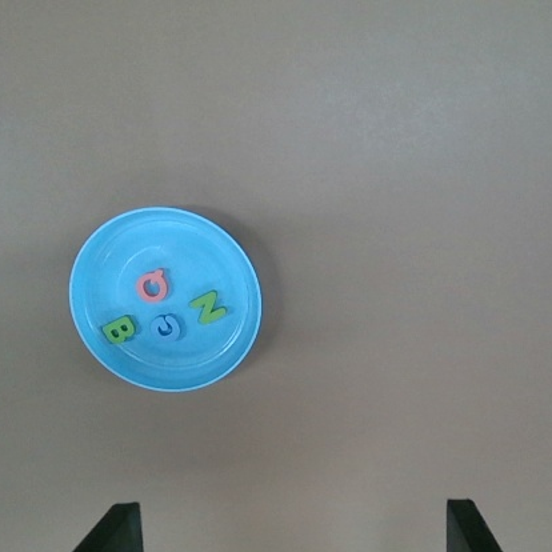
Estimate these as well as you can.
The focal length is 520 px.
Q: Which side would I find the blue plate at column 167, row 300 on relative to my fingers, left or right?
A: Left
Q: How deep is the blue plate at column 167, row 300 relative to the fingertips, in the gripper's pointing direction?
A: Approx. 40.1cm
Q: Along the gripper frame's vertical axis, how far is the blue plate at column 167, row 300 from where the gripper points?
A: 3.7cm up
